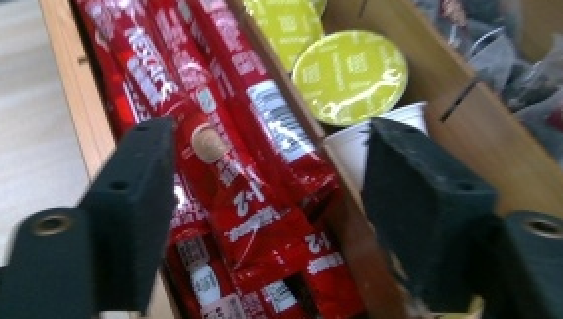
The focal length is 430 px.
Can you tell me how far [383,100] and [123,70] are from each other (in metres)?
0.113

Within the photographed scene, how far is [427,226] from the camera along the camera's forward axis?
3.21 inches

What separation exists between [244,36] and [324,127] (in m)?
0.058

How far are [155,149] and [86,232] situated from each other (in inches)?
0.99

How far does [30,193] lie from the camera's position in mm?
210

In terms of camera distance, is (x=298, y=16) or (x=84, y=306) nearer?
(x=84, y=306)

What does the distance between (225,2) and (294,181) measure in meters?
0.091

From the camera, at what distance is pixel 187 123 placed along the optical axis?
0.143m

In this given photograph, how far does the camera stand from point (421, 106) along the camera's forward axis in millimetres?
192

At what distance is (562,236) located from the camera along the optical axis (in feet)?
0.233

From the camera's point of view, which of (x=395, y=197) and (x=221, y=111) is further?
(x=221, y=111)

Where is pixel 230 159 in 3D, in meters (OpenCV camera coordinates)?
(-0.016, 0.000, 0.136)

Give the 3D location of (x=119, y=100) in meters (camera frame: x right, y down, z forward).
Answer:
(-0.062, -0.023, 0.158)

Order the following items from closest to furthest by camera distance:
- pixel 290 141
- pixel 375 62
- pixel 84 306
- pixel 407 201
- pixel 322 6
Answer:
pixel 84 306 < pixel 407 201 < pixel 290 141 < pixel 375 62 < pixel 322 6

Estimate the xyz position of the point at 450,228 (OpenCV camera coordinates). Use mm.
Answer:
(29, 12, 79)

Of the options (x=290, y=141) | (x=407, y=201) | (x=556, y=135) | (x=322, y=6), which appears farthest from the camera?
(x=322, y=6)

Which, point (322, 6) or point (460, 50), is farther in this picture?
point (322, 6)

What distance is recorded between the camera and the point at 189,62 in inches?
6.82

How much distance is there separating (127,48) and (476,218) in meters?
0.137

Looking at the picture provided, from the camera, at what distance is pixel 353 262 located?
0.165 m

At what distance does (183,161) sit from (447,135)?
12.1 cm

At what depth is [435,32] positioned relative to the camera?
18.5 cm

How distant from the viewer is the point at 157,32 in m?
0.181
